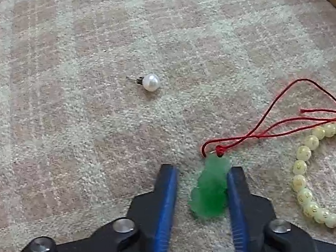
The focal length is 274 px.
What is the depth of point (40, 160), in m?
0.116
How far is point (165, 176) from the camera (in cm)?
10.7
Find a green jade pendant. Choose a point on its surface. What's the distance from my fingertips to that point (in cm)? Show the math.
Where the fingertips would meet: at (198, 176), depth ≈ 13.1 cm
Green jade pendant: at (209, 192), depth ≈ 11.6 cm
Forward = object depth - fingertip depth = 11.6 - 13.1 = -1.5 cm
Right of the fingertips ≈ 0.5 cm
Down from the fingertips ≈ 0.4 cm
Distance = sqrt(forward^2 + right^2 + down^2) = sqrt((-1.5)^2 + 0.5^2 + 0.4^2) = 1.6 cm
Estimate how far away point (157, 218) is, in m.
0.081
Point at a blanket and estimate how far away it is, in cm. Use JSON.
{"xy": [43, 90], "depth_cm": 13.2}
